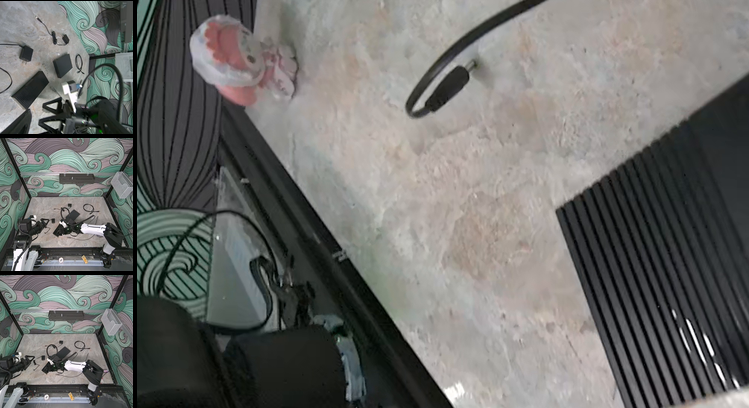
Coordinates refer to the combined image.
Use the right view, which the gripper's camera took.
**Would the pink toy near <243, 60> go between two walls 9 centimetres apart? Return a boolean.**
true

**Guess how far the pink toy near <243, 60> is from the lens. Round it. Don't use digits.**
thirty-three centimetres

